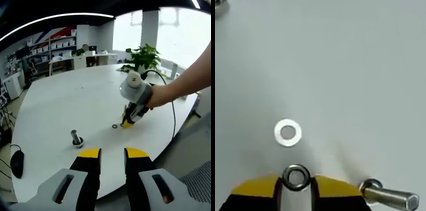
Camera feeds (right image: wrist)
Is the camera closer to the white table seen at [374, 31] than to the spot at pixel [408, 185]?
Nope.
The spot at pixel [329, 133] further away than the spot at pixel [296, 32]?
Nope.
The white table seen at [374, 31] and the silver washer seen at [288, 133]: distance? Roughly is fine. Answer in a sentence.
In the real scene, the white table seen at [374, 31] and the silver washer seen at [288, 133] are separated by 5in, point to point.
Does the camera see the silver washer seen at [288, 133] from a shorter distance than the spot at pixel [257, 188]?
Nope.
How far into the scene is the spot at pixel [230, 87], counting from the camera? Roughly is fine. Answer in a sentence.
The depth of the spot at pixel [230, 87] is 5in.
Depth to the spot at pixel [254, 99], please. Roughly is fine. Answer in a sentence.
In this image, the depth of the spot at pixel [254, 99] is roughly 5in.
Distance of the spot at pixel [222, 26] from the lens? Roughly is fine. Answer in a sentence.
Seen from the camera, the spot at pixel [222, 26] lies at a depth of 6in.
